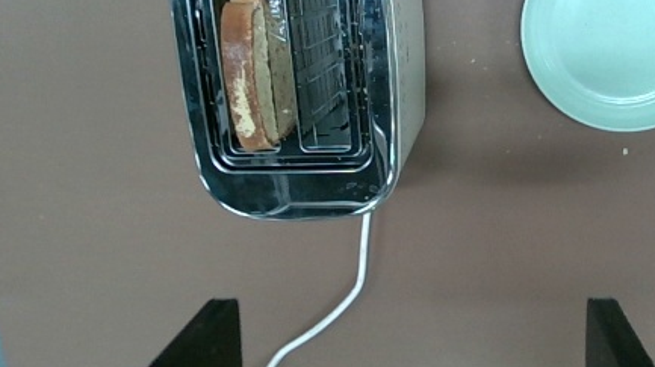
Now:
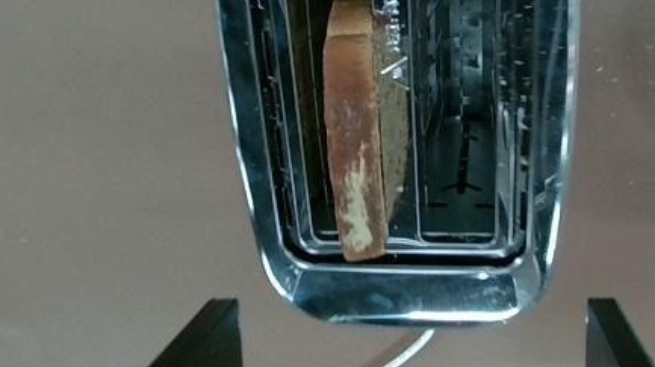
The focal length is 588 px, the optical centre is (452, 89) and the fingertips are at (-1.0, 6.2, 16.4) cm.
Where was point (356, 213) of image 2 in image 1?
[241, 106]
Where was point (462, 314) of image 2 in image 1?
[334, 204]
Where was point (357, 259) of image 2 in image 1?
[248, 144]
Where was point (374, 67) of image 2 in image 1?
[253, 18]
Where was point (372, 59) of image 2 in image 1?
[253, 14]
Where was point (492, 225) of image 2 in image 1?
[349, 138]
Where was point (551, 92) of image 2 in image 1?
[374, 40]
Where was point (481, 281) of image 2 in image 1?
[344, 178]
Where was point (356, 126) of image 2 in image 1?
[239, 50]
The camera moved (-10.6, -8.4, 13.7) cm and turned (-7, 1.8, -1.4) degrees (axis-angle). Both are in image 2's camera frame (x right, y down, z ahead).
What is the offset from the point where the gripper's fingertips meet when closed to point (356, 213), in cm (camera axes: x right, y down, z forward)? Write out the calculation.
Match in image 1: (241, 106)
Lens distortion: small
With the camera's turn undone = (241, 106) rotated by (7, -1.8, 1.4) degrees = (219, 28)
Disparity in y = 28 - 213 = -185 px
Pixels from centre = 28 - 89 = -61 px
Depth = (focal length * move down - pixels from centre * move ahead) / disparity = (588 * (-8.4) - (-61) * 13.7) / (-185) = (-4939.2 - (-835.7)) / (-185) = -4103.5 / (-185) = 22.2 cm
Right of the camera = (x - centre x) * depth / focal length = (356 - 452) * 22.2 / 588 = -3.6 cm
Down from the camera = (y - centre y) * depth / focal length = (213 - 89) * 22.2 / 588 = 4.7 cm
From the fingertips = (right, down, depth) - fingertips = (-3.6, 4.7, 22.2) - (-1.0, 6.2, 16.4) = (-2.6, -1.5, 5.8) cm
Would the fingertips close on that exact spot? no
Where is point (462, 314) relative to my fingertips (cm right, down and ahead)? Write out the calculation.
Match in image 1: (334, 204)
Lens distortion: small
With the camera's turn undone = (334, 204) rotated by (7, -1.8, 1.4) degrees = (315, 128)
Disparity in y = 128 - 314 = -186 px
Pixels from centre = 128 - 89 = 39 px
Depth = (focal length * move down - pixels from centre * move ahead) / disparity = (588 * (-8.4) - 39 * 13.7) / (-186) = (-4939.2 - 534.3) / (-186) = -5473.5 / (-186) = 29.4 cm
Right of the camera = (x - centre x) * depth / focal length = (462 - 452) * 29.4 / 588 = 0.5 cm
Down from the camera = (y - centre y) * depth / focal length = (314 - 89) * 29.4 / 588 = 11.2 cm
From the fingertips = (right, down, depth) - fingertips = (0.5, 11.2, 29.4) - (-1.0, 6.2, 16.4) = (1.5, 5.0, 13.0) cm
Would the fingertips close on that exact spot? no
